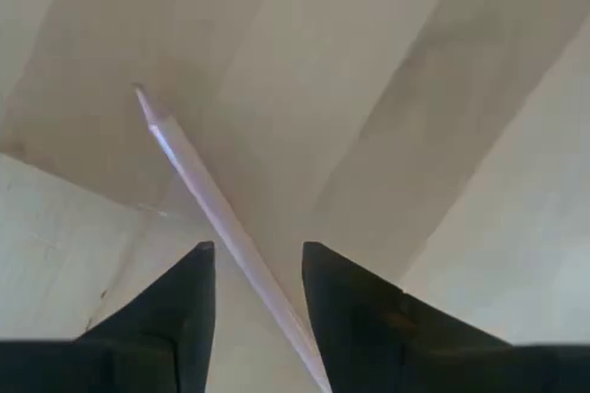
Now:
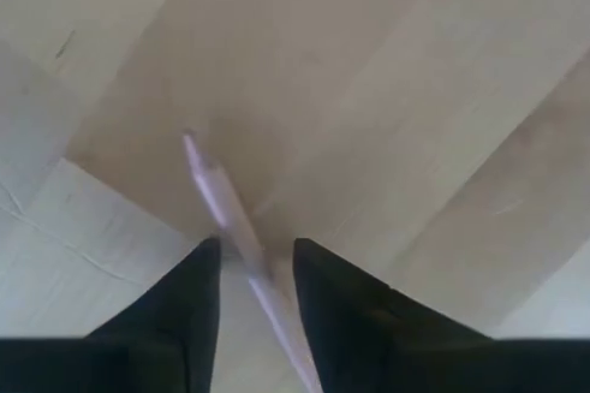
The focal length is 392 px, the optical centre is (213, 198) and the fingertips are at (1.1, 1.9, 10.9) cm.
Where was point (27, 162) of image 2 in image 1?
out of view
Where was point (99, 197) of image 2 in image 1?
[38, 182]
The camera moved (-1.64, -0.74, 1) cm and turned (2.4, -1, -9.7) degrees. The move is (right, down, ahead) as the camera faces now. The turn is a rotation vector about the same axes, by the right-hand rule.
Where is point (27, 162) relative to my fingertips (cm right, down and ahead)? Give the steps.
Match in image 1: out of view, so can't triangulate
Depth by eye: about 9.0 cm
Right of the camera = (x - centre x) * depth / focal length = (27 - 213) * 9.0 / 392 = -4.3 cm
Down from the camera = (y - centre y) * depth / focal length = (162 - 198) * 9.0 / 392 = -0.8 cm
From the fingertips = (right, down, depth) - fingertips = (-4.3, -0.8, 9.0) - (1.1, 1.9, 10.9) = (-5.4, -2.7, -1.9) cm
Between the fingers? no
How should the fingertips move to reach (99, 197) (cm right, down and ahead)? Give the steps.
Match in image 1: (38, 182)
Lens distortion: small
Without the rotation = (38, 182) rotated by (-2.4, 1, 9.7) degrees = (50, 170)
Parallax in x = 50 - 99 = -49 px
Pixels from centre = 50 - 213 = -163 px
Depth = (focal length * move right - pixels from centre * move ahead) / parallax = (392 * (-1.64) - (-163) * 1) / (-49) = (-642.88 - (-163)) / (-49) = -479.88 / (-49) = 9.8 cm
Right of the camera = (x - centre x) * depth / focal length = (99 - 213) * 9.8 / 392 = -2.9 cm
Down from the camera = (y - centre y) * depth / focal length = (197 - 198) * 9.8 / 392 = 0.0 cm
From the fingertips = (right, down, depth) - fingertips = (-2.9, 0.0, 9.8) - (1.1, 1.9, 10.9) = (-4.0, -1.9, -1.1) cm
Between the fingers? no
